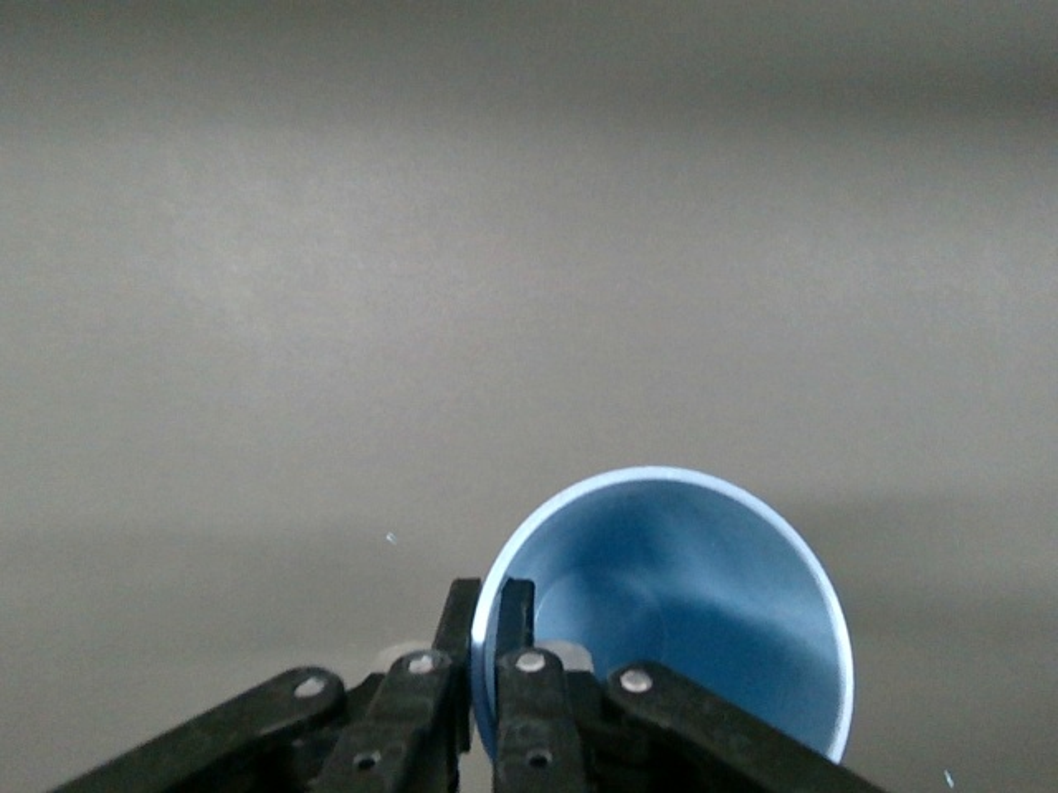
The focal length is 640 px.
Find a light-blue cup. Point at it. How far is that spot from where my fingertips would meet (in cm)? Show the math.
Where the fingertips would meet: pixel (493, 645), depth ≈ 16.4 cm
Light-blue cup: pixel (663, 565), depth ≈ 19.3 cm
Forward = object depth - fingertip depth = 19.3 - 16.4 = 2.9 cm
Right of the fingertips ≈ 4.9 cm
Down from the fingertips ≈ -1.3 cm
Straight-line distance = √(forward² + right² + down²) = √(2.9² + 4.9² + (-1.3)²) = 5.8 cm
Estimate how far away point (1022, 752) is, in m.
0.432
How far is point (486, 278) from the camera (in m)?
0.424
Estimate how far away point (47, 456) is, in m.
0.437
